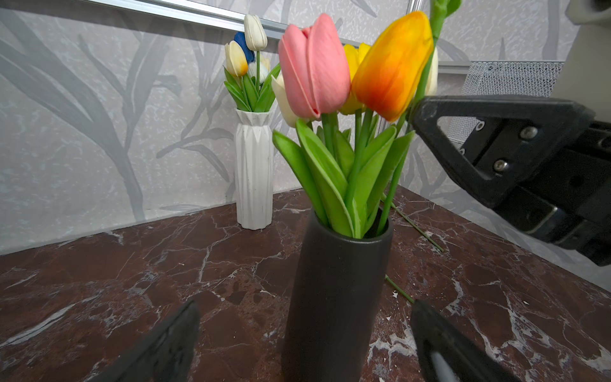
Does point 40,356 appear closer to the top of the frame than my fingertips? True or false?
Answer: false
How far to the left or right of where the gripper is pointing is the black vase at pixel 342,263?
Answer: right: 2.9 cm
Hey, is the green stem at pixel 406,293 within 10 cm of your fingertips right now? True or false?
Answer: false
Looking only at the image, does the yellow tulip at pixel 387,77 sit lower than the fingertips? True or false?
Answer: false
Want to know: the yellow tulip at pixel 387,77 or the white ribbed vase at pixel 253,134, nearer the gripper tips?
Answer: the yellow tulip
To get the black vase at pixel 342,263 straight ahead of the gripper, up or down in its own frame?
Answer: down
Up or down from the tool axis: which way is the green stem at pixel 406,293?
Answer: down
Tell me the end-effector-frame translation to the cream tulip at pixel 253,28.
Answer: left: 7.4 cm, then up: 14.9 cm, then forward: 34.1 cm
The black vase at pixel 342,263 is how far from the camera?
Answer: 15.7 cm
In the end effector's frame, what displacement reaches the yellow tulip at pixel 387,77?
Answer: right: 4.1 cm, then up: 8.7 cm, then forward: 5.1 cm
